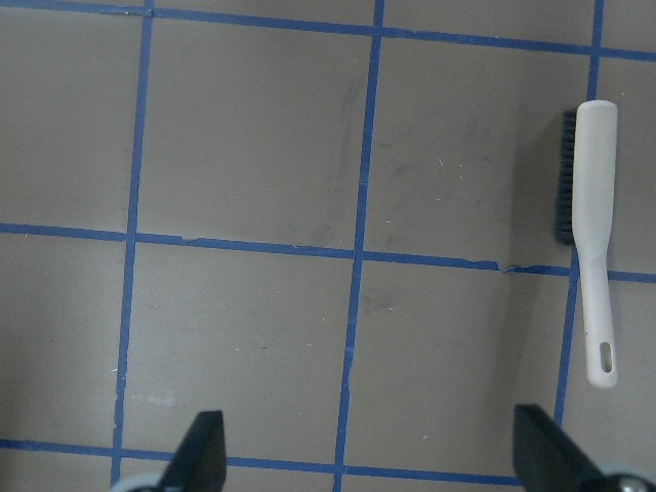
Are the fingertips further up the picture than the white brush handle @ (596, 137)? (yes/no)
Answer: No
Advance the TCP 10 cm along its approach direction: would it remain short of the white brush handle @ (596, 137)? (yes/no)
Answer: Yes
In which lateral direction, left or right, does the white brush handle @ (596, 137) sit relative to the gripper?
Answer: Right
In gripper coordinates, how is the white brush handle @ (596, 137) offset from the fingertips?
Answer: Right: 24.1 cm, up: 13.2 cm, forward: 31.4 cm
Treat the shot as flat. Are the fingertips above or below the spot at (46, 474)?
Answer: Above
